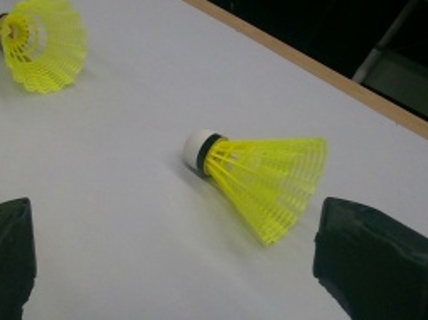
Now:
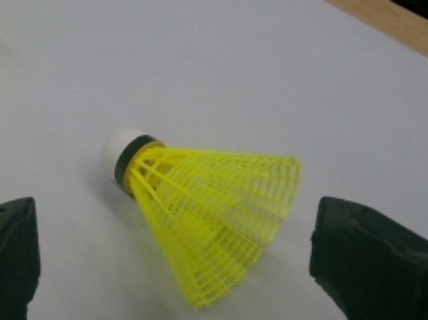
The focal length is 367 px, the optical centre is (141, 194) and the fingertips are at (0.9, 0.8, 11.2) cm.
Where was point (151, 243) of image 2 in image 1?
[222, 211]
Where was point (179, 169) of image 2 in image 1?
[242, 157]
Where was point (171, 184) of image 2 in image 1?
[238, 167]
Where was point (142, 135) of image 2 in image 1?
[214, 133]
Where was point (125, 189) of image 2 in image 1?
[203, 173]
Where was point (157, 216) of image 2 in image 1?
[231, 187]
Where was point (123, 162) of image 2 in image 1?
[203, 152]
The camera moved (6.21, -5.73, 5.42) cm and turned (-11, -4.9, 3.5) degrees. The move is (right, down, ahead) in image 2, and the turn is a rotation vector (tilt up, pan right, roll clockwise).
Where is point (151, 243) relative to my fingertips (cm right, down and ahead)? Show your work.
In image 1: (222, 211)
Lens distortion: small
Without the rotation = (222, 211) rotated by (11, 4.9, -3.5) degrees = (256, 134)
Parallax in y = 134 - 243 = -109 px
Pixels from centre = 134 - 194 = -60 px
Depth = (focal length * move down - pixels from centre * move ahead) / parallax = (367 * (-5.73) - (-60) * 5.42) / (-109) = (-2102.91 - (-325.2)) / (-109) = -1777.71 / (-109) = 16.3 cm
Right of the camera = (x - centre x) * depth / focal length = (151 - 141) * 16.3 / 367 = 0.4 cm
Down from the camera = (y - centre y) * depth / focal length = (243 - 194) * 16.3 / 367 = 2.2 cm
Offset = (right, down, depth) - fingertips = (0.4, 2.2, 16.3) - (0.9, 0.8, 11.2) = (-0.5, 1.4, 5.1) cm
If I closed now, would that point be between the fingertips? no
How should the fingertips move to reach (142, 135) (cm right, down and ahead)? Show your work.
In image 1: (214, 133)
Lens distortion: small
Without the rotation = (214, 133) rotated by (11, 4.9, -3.5) degrees = (246, 49)
Parallax in x = 246 - 142 = 104 px
Pixels from centre = 246 - 141 = 105 px
Depth = (focal length * move right - pixels from centre * move ahead) / parallax = (367 * 6.21 - 105 * 5.42) / 104 = (2279.07 - 569.1) / 104 = 1709.97 / 104 = 16.4 cm
Right of the camera = (x - centre x) * depth / focal length = (142 - 141) * 16.4 / 367 = 0.0 cm
Down from the camera = (y - centre y) * depth / focal length = (135 - 194) * 16.4 / 367 = -2.6 cm
Offset = (right, down, depth) - fingertips = (0.0, -2.6, 16.4) - (0.9, 0.8, 11.2) = (-0.9, -3.4, 5.2) cm
If I closed now, would that point be between the fingertips? no
